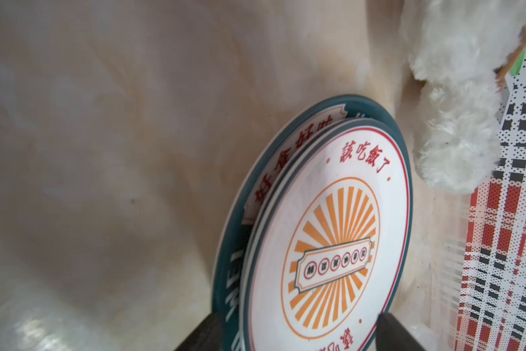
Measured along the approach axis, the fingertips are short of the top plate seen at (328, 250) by 0.066m.
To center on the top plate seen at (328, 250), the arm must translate right.
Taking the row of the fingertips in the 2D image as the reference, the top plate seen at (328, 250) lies above it.
